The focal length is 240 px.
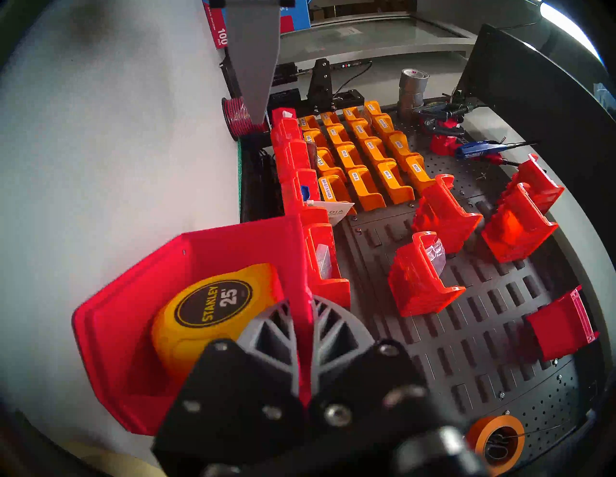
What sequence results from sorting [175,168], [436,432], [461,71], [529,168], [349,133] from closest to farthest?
1. [436,432]
2. [175,168]
3. [529,168]
4. [349,133]
5. [461,71]

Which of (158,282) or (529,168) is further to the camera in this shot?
(529,168)

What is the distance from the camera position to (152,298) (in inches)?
5.24

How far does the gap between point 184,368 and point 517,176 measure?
0.662 metres

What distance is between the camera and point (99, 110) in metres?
0.124

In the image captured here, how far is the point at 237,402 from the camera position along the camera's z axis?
52mm

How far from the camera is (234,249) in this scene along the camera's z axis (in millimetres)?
191

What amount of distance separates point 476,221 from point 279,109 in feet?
1.806

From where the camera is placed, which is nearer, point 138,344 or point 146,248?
point 138,344

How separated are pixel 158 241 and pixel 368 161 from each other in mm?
630

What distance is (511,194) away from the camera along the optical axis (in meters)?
0.391

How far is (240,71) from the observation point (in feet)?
0.356

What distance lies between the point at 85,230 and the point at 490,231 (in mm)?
633

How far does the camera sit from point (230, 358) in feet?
0.219

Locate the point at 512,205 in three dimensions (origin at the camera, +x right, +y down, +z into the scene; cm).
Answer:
(39.6, -5.9, 38.7)

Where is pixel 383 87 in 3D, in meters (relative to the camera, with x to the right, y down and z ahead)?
(0.412, -0.771, 1.130)

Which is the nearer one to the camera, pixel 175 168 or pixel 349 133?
pixel 175 168

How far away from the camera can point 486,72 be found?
0.694 metres

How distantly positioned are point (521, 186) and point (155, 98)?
23.09 inches

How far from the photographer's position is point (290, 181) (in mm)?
433

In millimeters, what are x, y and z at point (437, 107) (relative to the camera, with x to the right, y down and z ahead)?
(369, -356, 588)

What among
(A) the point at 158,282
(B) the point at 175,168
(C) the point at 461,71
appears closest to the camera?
(A) the point at 158,282

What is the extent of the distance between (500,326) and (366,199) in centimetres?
38.5
